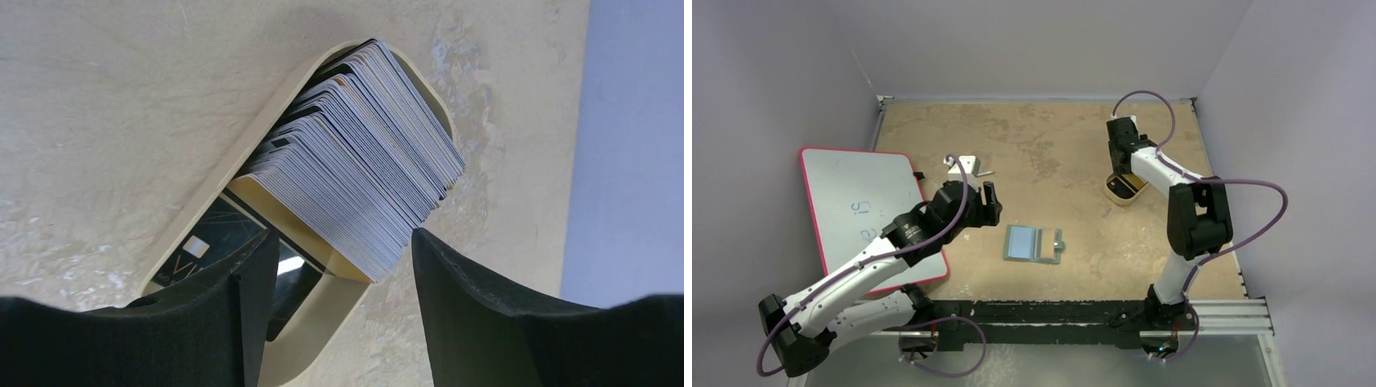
Query: The credit cards near column 363, row 153 — depth? Answer in a sentence.
Result: Relative to the camera, the credit cards near column 363, row 153 sits at a depth of 16.0 cm.
Query: Which is closer to the camera if you compare the tan tray near column 322, row 339 and the surface at column 179, row 335? Answer in a sentence.
Result: Between the tan tray near column 322, row 339 and the surface at column 179, row 335, the one more in the foreground is the surface at column 179, row 335.
Query: What's the camera's distance to the black card near column 201, row 242? Answer in a sentence.
Result: In this image, the depth of the black card near column 201, row 242 is roughly 18.6 cm.
Query: Need depth of the surface at column 614, row 286 from the camera. Answer in a sentence.
Result: Along the camera's viewing axis, the surface at column 614, row 286 is 33.6 cm out.
Query: distance camera the surface at column 521, row 142
Answer in a sentence.
Result: The surface at column 521, row 142 appears at a camera distance of 28.8 cm.
Query: How far are the credit cards near column 363, row 153 and the tan tray near column 322, row 339 from each other? Answer in a sentence.
Result: The estimated distance from the tan tray near column 322, row 339 to the credit cards near column 363, row 153 is 10.9 cm.
